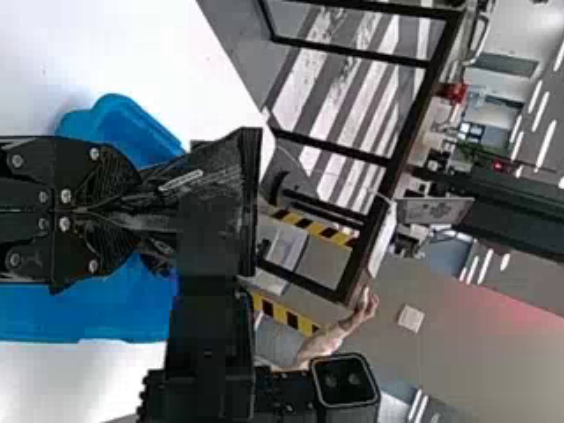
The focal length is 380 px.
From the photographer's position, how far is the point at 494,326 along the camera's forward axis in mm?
2219

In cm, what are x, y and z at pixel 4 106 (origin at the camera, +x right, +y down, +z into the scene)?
(-24.4, -9.2, 31.9)

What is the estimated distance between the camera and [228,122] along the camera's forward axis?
63.4 centimetres

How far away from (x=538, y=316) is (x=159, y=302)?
230.4 centimetres

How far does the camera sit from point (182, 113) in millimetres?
528

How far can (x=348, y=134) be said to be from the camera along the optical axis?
406.2 cm

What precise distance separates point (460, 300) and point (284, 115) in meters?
1.601

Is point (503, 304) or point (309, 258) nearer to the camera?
point (503, 304)

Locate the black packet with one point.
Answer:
(182,180)

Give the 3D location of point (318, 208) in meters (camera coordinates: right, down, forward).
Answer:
(0.289, -0.022, 3.131)

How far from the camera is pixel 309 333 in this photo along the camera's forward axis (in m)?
2.559

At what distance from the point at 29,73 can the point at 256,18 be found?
1821mm

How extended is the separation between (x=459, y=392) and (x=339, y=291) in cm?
139.8

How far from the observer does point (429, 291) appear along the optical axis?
2.395 m

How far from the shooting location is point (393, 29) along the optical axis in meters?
4.315

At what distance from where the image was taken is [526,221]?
1600 millimetres

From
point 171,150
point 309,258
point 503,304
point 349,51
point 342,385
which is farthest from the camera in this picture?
point 309,258

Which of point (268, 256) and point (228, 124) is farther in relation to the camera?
point (268, 256)
